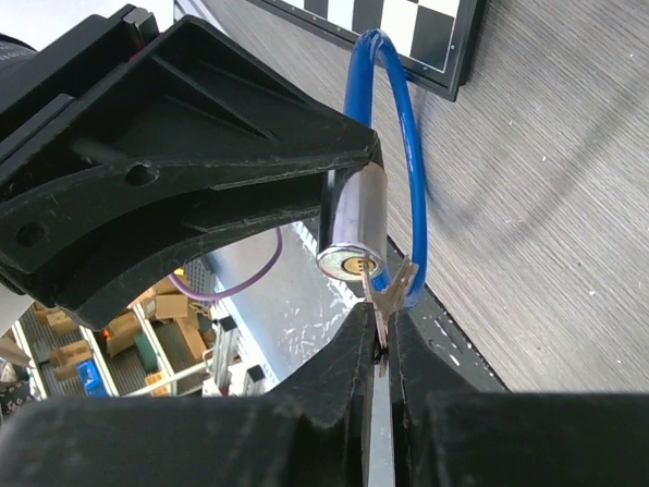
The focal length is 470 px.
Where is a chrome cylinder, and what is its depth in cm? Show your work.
Location: (353, 219)
Opposite edges: (350, 281), (356, 170)
Size in pixels = sqrt((356 - 350)^2 + (281 - 170)^2) = 111 px
Actual size: about 4.1 cm
Distance from the camera = focal length * actual size / size in pixels = 470 * 4.1 / 111 = 17.4 cm
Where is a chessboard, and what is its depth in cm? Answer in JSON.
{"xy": [429, 23], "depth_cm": 32.2}
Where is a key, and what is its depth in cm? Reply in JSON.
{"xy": [388, 300], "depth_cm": 14.5}
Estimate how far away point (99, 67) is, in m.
0.15
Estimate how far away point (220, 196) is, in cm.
18.5
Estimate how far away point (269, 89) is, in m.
0.17
